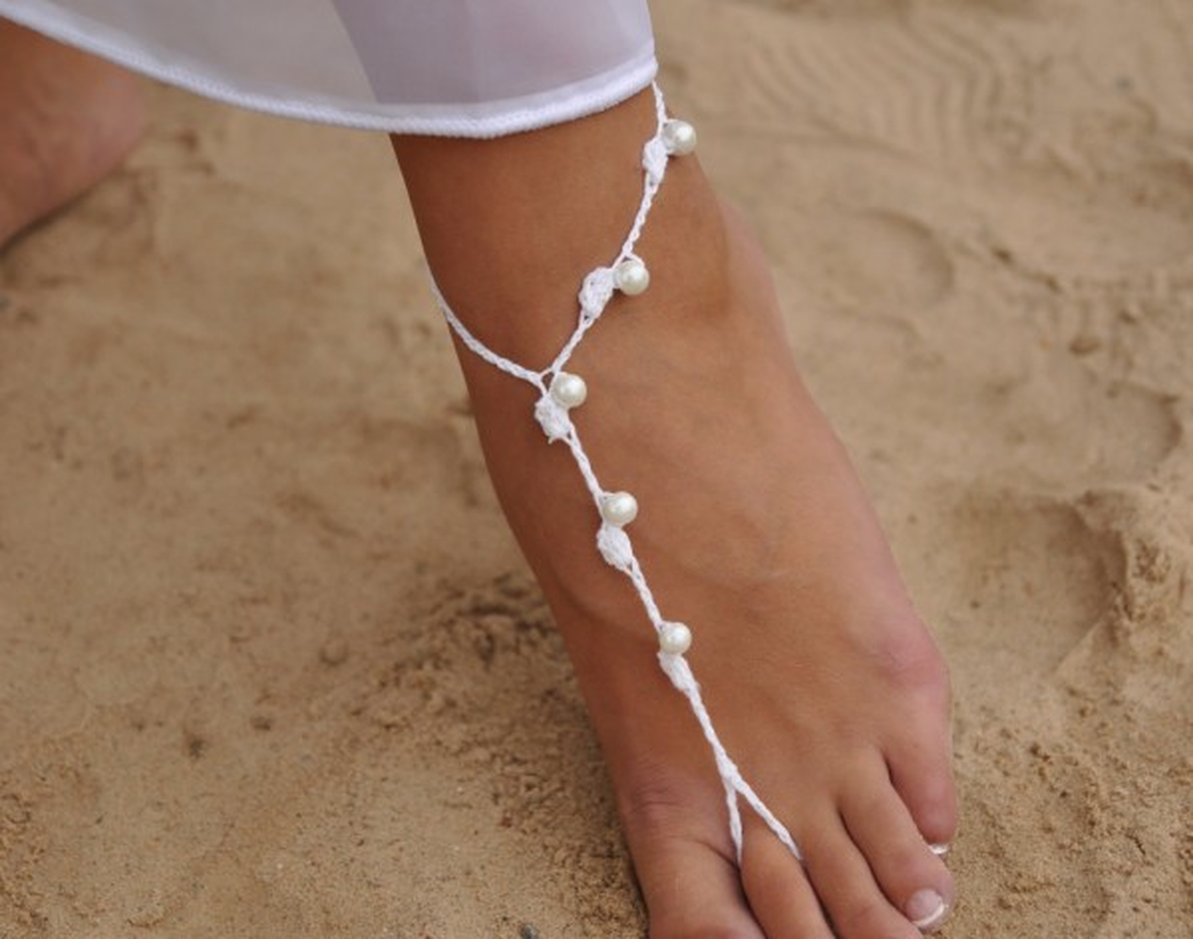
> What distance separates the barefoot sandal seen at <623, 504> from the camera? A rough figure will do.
52 centimeters
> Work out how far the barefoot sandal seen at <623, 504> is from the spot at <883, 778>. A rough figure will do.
9 centimeters
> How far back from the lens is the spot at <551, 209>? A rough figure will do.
51 centimeters
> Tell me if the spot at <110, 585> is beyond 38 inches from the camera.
no
